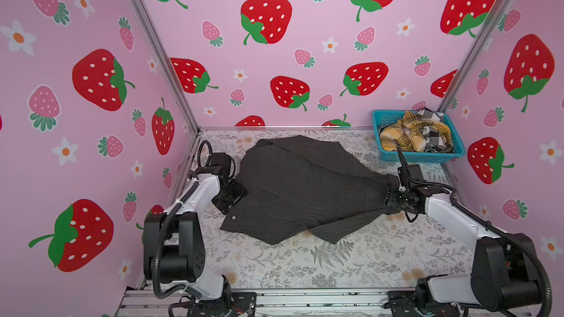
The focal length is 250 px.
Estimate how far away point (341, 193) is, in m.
1.00
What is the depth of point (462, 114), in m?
1.04
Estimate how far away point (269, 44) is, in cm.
94.6
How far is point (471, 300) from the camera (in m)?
0.52
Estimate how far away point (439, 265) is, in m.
0.83
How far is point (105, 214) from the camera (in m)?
0.70
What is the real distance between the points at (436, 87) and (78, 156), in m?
1.27
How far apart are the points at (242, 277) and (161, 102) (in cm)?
73.2
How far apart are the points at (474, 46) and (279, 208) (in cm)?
95.6
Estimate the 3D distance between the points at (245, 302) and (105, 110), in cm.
69.4
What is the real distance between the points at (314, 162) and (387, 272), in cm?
49.1
